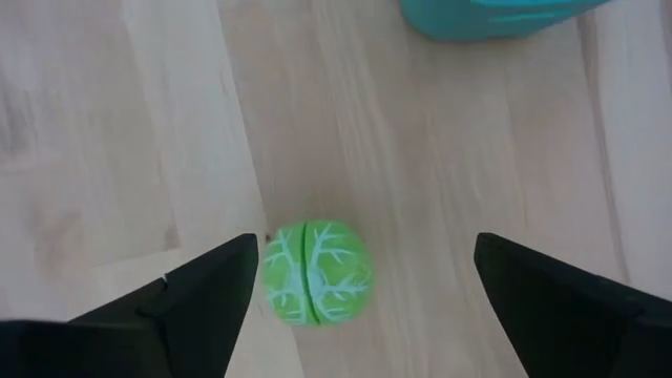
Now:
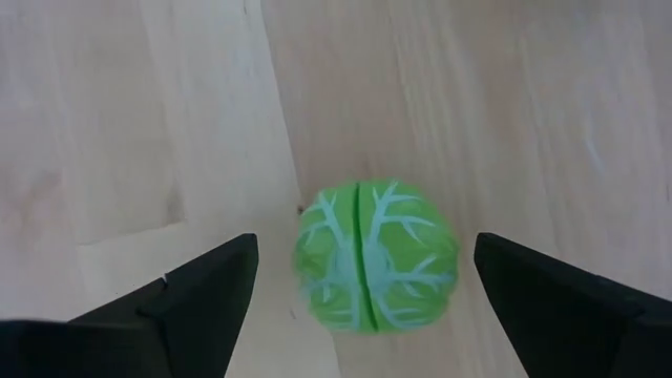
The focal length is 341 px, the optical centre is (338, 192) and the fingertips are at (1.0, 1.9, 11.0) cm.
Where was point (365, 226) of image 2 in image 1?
[308, 255]
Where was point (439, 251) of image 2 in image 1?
[356, 271]
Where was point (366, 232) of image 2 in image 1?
[308, 259]
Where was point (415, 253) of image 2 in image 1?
[340, 273]
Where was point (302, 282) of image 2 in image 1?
[267, 293]
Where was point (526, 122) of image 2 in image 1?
[430, 169]
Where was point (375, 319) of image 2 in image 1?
[317, 316]
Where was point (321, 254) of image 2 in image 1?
[280, 274]
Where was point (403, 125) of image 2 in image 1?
[341, 172]
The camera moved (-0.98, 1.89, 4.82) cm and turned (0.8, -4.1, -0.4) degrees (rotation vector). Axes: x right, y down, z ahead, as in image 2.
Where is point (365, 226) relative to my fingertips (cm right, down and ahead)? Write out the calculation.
Match in image 1: (308, 255)
Lens distortion: small
With the camera's turn undone = (308, 255) rotated by (-0.8, 4.1, 0.4) degrees = (332, 260)
Disparity in y = 260 − 226 = 34 px
Pixels from centre = 260 − 192 = 68 px
Depth = (focal length × move down − pixels from centre × move ahead) ÷ disparity = (341 × 1.89 − 68 × 4.82) ÷ 34 = (644.49 − 327.76) ÷ 34 = 316.73 ÷ 34 = 9.3 cm
Right of the camera = (x − centre x) × depth ÷ focal length = (365 − 338) × 9.3 ÷ 341 = 0.7 cm
Down from the camera = (y − centre y) × depth ÷ focal length = (226 − 192) × 9.3 ÷ 341 = 0.9 cm
Offset = (right, down, depth) − fingertips = (0.7, 0.9, 9.3) − (1.0, 1.9, 11.0) = (-0.3, -1.0, -1.7) cm
If I closed now, would that point be between the fingertips? maybe
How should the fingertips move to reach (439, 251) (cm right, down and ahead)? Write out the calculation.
Match in image 1: (356, 271)
Lens distortion: small
With the camera's turn undone = (356, 271) rotated by (-0.8, 4.1, 0.4) degrees = (380, 277)
Disparity in x = 380 − 439 = -59 px
Pixels from centre = 380 − 338 = 42 px
Depth = (focal length × move right − pixels from centre × move ahead) ÷ disparity = (341 × (-0.98) − 42 × 4.82) ÷ (-59) = (-334.18 − 202.44) ÷ (-59) = -536.62 ÷ (-59) = 9.1 cm
Right of the camera = (x − centre x) × depth ÷ focal length = (439 − 338) × 9.1 ÷ 341 = 2.7 cm
Down from the camera = (y − centre y) × depth ÷ focal length = (251 − 192) × 9.1 ÷ 341 = 1.6 cm
Offset = (right, down, depth) − fingertips = (2.7, 1.6, 9.1) − (1.0, 1.9, 11.0) = (1.7, -0.3, -1.9) cm
If I closed now, would that point be between the fingertips? yes
